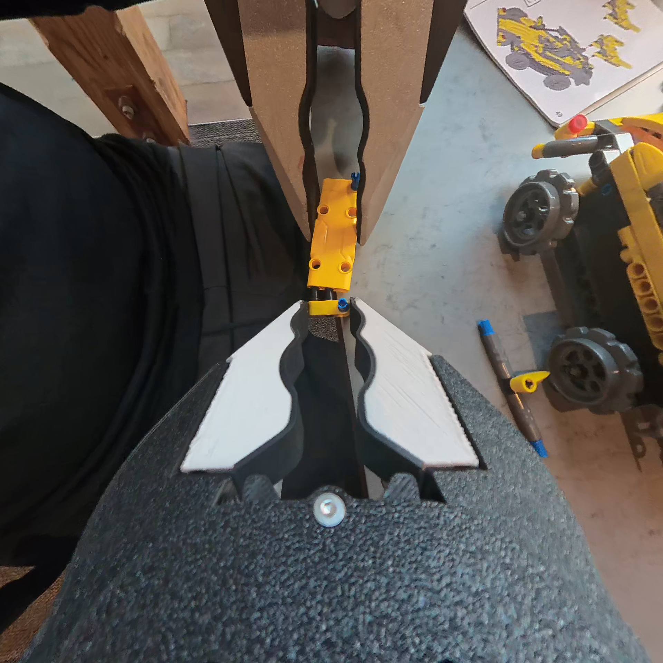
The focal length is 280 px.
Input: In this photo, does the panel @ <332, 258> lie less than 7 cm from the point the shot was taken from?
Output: no
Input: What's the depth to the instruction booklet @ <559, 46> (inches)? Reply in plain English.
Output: The camera is separated from the instruction booklet @ <559, 46> by 7.3 in.
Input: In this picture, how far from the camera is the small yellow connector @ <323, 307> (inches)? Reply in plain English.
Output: The z-distance from the camera to the small yellow connector @ <323, 307> is 5.8 in.
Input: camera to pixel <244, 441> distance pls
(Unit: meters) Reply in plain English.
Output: From where the picture was taken, pixel <244, 441> is about 0.068 m away.
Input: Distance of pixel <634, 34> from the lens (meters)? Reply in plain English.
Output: The distance between the lens and pixel <634, 34> is 0.189 m.
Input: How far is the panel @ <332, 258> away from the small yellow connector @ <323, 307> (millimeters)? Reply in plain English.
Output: The small yellow connector @ <323, 307> lies at a distance from the panel @ <332, 258> of about 27 mm.
